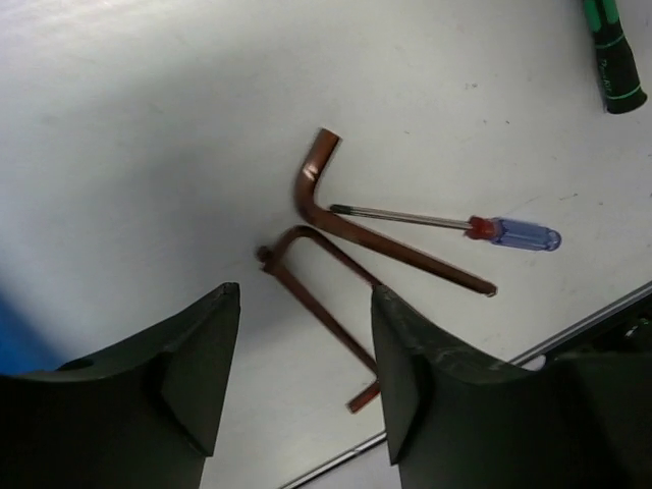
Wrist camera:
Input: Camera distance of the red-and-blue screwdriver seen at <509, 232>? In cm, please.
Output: 25.9
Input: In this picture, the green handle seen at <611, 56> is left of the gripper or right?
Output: right
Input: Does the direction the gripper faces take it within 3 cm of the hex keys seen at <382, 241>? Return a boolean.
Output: false
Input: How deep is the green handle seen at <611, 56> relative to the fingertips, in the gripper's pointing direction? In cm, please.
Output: 14.4
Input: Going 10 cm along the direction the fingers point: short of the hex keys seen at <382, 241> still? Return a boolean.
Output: false
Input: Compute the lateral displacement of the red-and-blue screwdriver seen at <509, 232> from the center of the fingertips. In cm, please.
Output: right 12.9
